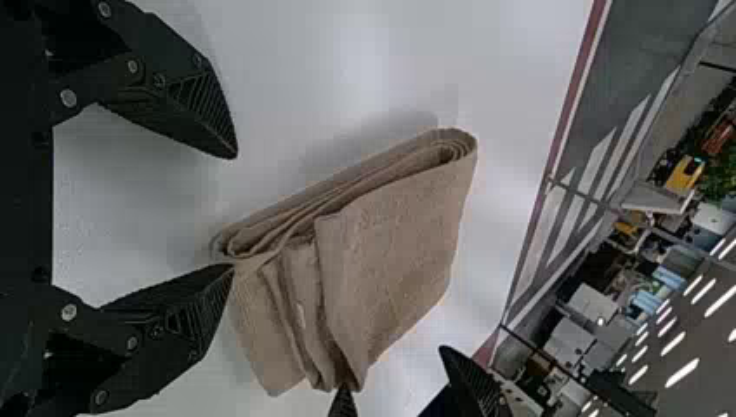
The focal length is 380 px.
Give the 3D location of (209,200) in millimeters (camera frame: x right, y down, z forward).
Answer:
(-86, -3, 203)

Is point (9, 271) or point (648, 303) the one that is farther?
point (648, 303)

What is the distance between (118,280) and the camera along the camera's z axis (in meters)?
0.19

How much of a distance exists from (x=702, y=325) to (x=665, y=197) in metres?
3.00

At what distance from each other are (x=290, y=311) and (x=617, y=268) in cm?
930.4

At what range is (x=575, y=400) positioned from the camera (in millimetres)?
7970

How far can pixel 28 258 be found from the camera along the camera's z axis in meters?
0.09

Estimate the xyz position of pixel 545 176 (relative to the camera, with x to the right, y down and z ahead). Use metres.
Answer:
(1.530, -0.264, 3.227)

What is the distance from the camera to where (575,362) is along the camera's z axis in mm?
7743

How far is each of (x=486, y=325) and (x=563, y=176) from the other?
3.28m

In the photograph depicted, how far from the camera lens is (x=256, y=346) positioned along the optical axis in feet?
0.86

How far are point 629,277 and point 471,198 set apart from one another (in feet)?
30.52

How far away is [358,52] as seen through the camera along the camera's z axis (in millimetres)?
222

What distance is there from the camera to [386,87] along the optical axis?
9.93 inches

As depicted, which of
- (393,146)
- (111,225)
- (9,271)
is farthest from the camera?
(393,146)

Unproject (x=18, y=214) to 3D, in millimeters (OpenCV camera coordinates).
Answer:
(-81, 2, 86)

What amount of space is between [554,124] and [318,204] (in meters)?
0.40

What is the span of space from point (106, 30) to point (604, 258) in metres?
9.20

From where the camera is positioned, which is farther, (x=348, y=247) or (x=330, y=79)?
(x=348, y=247)

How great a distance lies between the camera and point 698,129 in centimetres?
807.5

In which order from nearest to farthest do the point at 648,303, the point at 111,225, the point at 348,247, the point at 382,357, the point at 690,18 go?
the point at 111,225, the point at 348,247, the point at 382,357, the point at 690,18, the point at 648,303

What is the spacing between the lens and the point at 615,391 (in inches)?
157.85
